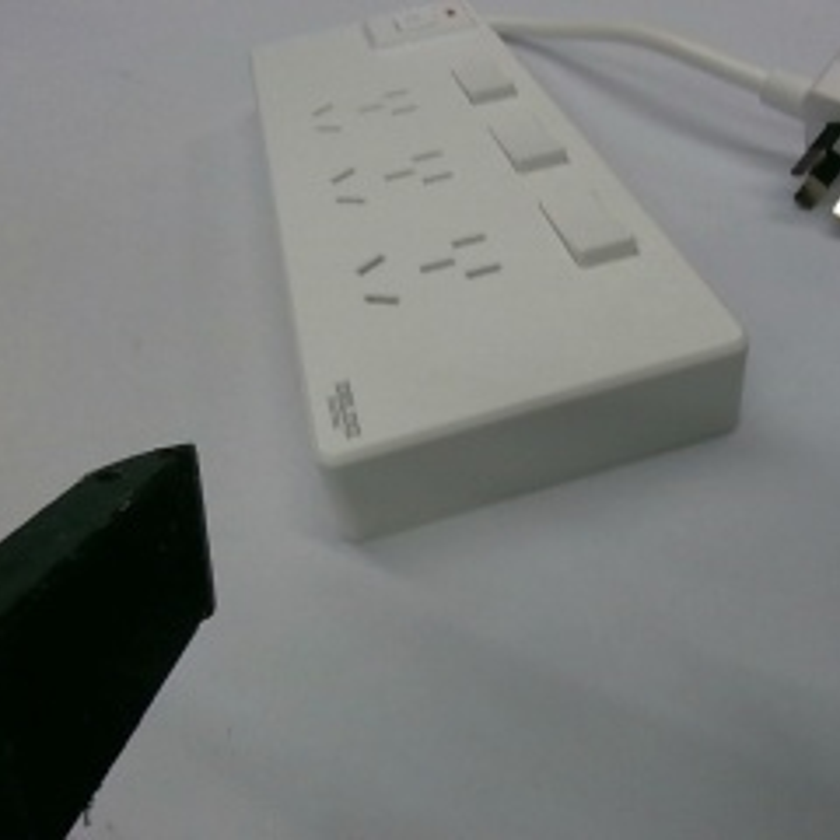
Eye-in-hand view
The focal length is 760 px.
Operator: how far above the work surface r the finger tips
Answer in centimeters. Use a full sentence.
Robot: The fingertips are 4 centimeters off the work surface.
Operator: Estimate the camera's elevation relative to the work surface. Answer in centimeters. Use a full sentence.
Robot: The camera is 13 centimeters above the work surface.
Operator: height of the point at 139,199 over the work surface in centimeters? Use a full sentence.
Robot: Relative to the work surface, the height of the point at 139,199 is 0 centimeters.
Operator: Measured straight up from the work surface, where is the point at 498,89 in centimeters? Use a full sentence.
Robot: Relative to the work surface, the height of the point at 498,89 is 3 centimeters.
